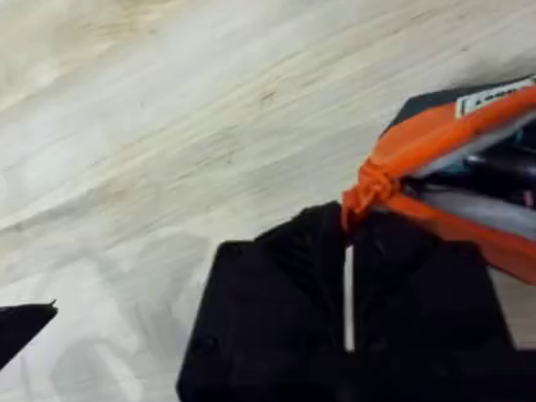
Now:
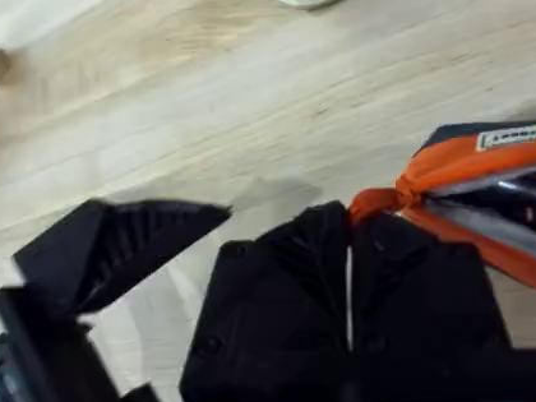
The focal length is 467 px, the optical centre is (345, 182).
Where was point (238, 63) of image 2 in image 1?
[167, 46]
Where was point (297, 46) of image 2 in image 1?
[234, 19]
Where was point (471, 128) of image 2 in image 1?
[447, 94]
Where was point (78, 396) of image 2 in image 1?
out of view
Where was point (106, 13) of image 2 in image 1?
[11, 2]
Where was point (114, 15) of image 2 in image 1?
[20, 4]
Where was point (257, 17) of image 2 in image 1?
out of view
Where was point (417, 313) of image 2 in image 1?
on the gripper
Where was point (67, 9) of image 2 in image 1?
out of view
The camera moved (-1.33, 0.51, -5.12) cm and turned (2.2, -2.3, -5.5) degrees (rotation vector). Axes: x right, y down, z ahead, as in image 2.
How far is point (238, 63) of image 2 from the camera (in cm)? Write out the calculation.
Match in image 1: (167, 46)
Lens distortion: small
With the camera's turn undone = (167, 46) rotated by (-2.2, 2.3, 5.5) degrees = (203, 52)
Shift in x = 203 − 238 = -35 px
Pixels from centre = 203 − 345 = -142 px
Depth = (focal length × move right − pixels from centre × move ahead) ÷ shift = (467 × (-1.33) − (-142) × (-5.12)) ÷ (-35) = (-621.11 − 727.04) ÷ (-35) = -1348.15 ÷ (-35) = 38.5 cm
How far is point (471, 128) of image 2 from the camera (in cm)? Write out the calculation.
Match in image 1: (447, 94)
Lens distortion: small
With the camera's turn undone = (447, 94) rotated by (-2.2, 2.3, 5.5) degrees = (473, 123)
Shift in y = 123 − 128 = -5 px, too small to triangulate
Estimated depth ≈ 27.6 cm
